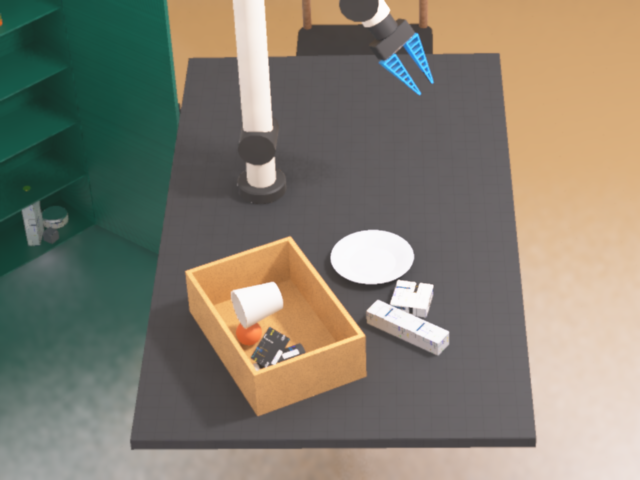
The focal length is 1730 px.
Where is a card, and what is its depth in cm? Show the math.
Pixel: (270, 348)
Opposite edges: (260, 364), (279, 332)
Apparent size = sqrt((279 - 260)^2 + (364 - 332)^2) = 37 px
True size ≈ 8.3 cm
Distance from the camera = focal length * true size / apparent size = 1730 * 8.3 / 37 = 388.1 cm
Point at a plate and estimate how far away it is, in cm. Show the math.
Pixel: (372, 257)
Opposite edges: (331, 257), (412, 257)
Apparent size = 412 - 331 = 81 px
True size ≈ 19.0 cm
Distance from the camera = focal length * true size / apparent size = 1730 * 19.0 / 81 = 405.8 cm
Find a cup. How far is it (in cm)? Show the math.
Pixel: (256, 303)
Opposite edges: (252, 287), (262, 318)
Apparent size = sqrt((262 - 252)^2 + (318 - 287)^2) = 33 px
True size ≈ 7.2 cm
Distance from the camera = focal length * true size / apparent size = 1730 * 7.2 / 33 = 377.5 cm
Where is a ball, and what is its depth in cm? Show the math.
Pixel: (249, 334)
Opposite edges: (236, 334), (261, 334)
Apparent size = 261 - 236 = 25 px
True size ≈ 5.5 cm
Distance from the camera = focal length * true size / apparent size = 1730 * 5.5 / 25 = 380.6 cm
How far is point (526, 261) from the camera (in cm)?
543.6
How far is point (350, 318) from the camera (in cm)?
374.3
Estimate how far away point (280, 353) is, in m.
3.762
